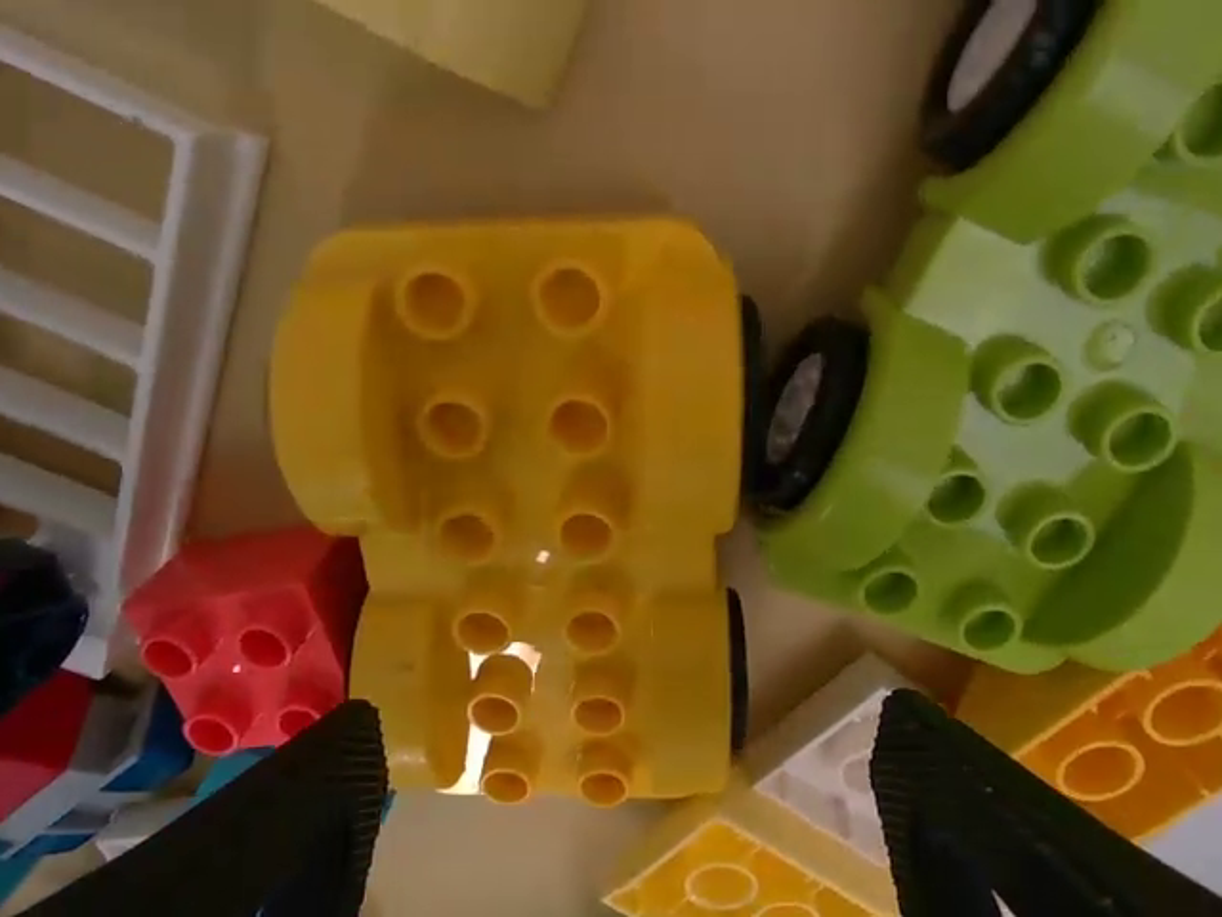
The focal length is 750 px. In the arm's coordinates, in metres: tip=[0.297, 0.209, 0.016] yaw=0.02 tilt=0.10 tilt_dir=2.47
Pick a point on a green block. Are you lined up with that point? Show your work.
Green block: pixel (1016, 505)
Where the gripper would land: (636, 686)
Offset right in the picture ~ 0.051 m
Offset up in the picture ~ 0.025 m
Picture right, in the arm's axes = (cos(yaw), sin(yaw)) = (cos(0.02), sin(0.02)) = (1.000, 0.020)
Picture up, in the arm's axes = (-sin(yaw), cos(yaw)) = (-0.020, 1.000)
Move = offset right * picture right + offset up * picture up = 0.051 * (1.000, 0.020) + 0.025 * (-0.020, 1.000) = (0.050, 0.026) m
Goal = tip + move = (0.297, 0.209) + (0.050, 0.026) = (0.347, 0.235) m
Length of the move = sqrt(0.050**2 + 0.026**2) = 0.056 m
Lined up (within 0.02 m)? 0.056 >= 0.02, so no
